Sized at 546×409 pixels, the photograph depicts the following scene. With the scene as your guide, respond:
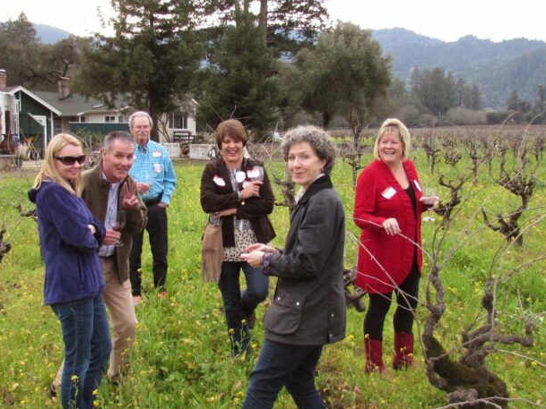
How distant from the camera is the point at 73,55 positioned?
48901 mm

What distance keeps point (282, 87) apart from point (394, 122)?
72.8 feet

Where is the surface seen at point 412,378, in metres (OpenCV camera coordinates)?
(1.01, 1.27, 3.95)

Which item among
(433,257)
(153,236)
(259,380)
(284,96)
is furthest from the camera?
(284,96)

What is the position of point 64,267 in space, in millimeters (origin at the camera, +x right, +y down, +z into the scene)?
(-1215, 364, 2959)

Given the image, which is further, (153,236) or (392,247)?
(153,236)

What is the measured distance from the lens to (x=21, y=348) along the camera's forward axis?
442 cm

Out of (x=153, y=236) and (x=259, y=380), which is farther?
(x=153, y=236)

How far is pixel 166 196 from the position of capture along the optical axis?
5.52 meters

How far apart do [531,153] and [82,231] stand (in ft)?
54.7

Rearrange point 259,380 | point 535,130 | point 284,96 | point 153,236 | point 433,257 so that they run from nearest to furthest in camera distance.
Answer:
point 259,380
point 433,257
point 153,236
point 535,130
point 284,96

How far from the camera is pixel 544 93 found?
20.7 feet

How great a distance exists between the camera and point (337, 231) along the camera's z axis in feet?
8.56

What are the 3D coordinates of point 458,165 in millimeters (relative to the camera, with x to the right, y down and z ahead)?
(6613, -1432, 19267)

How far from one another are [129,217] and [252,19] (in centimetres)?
2200

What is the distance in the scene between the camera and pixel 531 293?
19.1ft

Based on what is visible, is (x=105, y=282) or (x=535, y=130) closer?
(x=105, y=282)

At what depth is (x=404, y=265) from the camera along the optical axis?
3.79 meters

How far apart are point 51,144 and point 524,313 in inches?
130

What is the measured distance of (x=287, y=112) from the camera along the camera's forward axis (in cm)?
2706

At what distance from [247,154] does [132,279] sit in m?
2.02

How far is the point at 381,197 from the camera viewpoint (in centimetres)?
377

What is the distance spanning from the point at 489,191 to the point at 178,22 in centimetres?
2007
